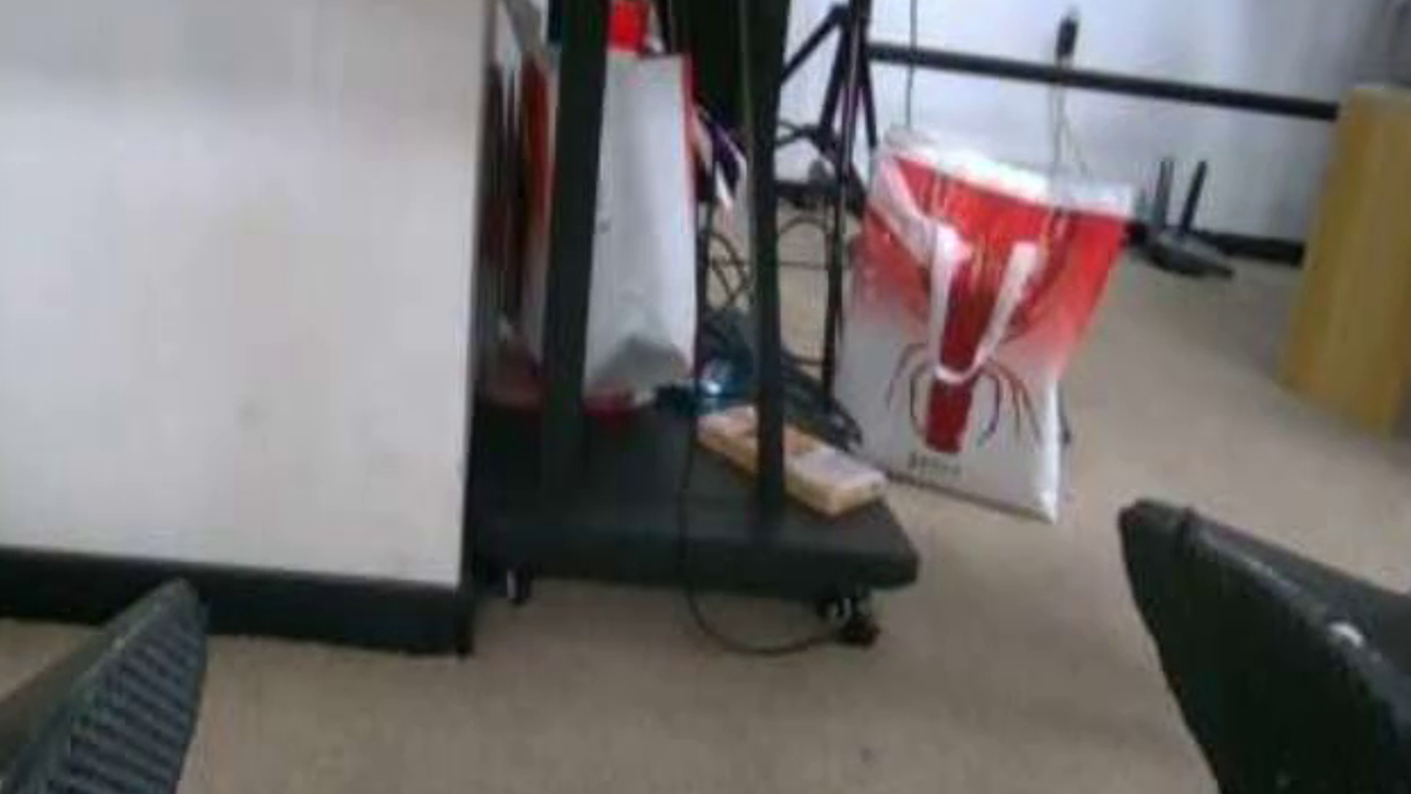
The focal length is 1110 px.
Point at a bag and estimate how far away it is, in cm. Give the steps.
Position in the image: (984, 269)
Opposite edges: (849, 297), (1072, 350)
Size in the image = √((1072 − 849)² + (350 − 297)²) = 229 px
Actual size ≈ 25.7 cm
Distance = focal length × actual size ÷ size in the image = 1110 × 25.7 ÷ 229 = 124.6 cm
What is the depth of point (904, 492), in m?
1.354
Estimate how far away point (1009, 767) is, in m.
0.897
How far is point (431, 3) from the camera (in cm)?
79.8
